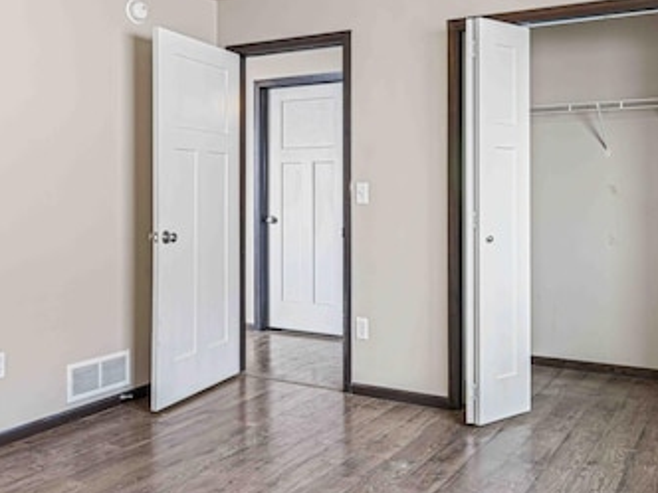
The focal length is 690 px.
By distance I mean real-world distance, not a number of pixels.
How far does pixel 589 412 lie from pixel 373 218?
5.14ft

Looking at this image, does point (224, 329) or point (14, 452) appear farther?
point (224, 329)

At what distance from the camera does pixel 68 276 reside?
362 centimetres

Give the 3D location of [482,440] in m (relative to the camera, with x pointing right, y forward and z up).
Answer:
(0.73, 3.28, -0.91)

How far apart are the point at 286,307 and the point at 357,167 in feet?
7.04

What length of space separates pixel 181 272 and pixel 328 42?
158 cm

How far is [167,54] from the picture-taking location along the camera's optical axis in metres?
3.70

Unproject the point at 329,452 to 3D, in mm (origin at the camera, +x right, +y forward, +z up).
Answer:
(12, 3173, -919)

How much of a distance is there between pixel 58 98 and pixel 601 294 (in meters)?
3.38

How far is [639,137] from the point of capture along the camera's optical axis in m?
4.15

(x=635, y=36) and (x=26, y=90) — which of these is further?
(x=635, y=36)

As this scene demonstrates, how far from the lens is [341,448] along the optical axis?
3.22 meters

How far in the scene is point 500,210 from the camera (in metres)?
3.49

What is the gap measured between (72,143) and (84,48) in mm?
505

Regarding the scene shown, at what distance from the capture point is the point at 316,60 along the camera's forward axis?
5386mm

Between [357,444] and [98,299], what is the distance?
159 cm

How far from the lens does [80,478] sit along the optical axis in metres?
2.97

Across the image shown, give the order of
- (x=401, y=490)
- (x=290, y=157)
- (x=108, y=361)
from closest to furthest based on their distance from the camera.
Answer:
1. (x=401, y=490)
2. (x=108, y=361)
3. (x=290, y=157)

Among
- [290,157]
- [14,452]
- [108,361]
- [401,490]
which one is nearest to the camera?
[401,490]

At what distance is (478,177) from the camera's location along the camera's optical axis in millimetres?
3403

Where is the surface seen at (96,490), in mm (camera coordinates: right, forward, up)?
(-903, 2843, -947)

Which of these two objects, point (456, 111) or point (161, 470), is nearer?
point (161, 470)

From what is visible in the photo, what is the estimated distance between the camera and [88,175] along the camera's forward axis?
3.69 meters
